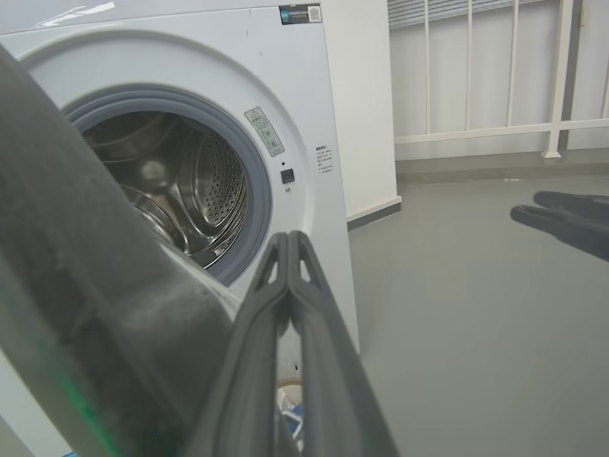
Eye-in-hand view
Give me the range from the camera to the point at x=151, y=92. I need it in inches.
15.6 in.

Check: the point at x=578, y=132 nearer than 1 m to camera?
No.

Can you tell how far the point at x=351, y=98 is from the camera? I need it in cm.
117.0 cm.

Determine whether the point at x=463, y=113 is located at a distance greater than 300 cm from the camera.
No.

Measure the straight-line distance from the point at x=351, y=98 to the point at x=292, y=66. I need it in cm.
79.0 cm.

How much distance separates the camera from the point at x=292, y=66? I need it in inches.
17.7 in.

